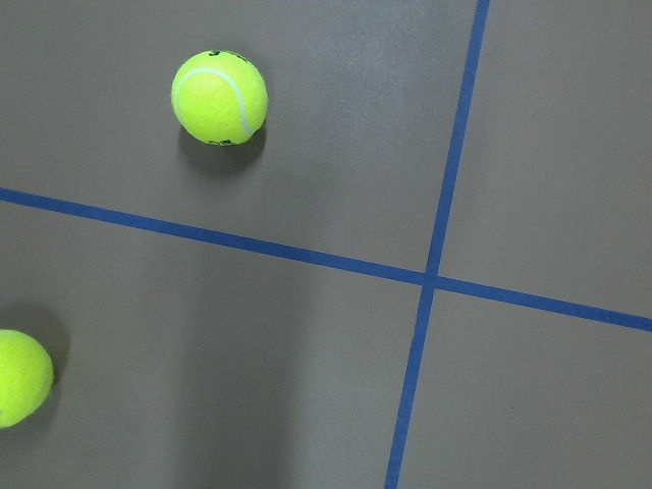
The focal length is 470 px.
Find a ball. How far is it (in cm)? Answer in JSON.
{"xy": [218, 96], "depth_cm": 32.0}
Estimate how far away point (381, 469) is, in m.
0.368
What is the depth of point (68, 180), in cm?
38.1
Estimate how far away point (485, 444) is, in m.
0.368
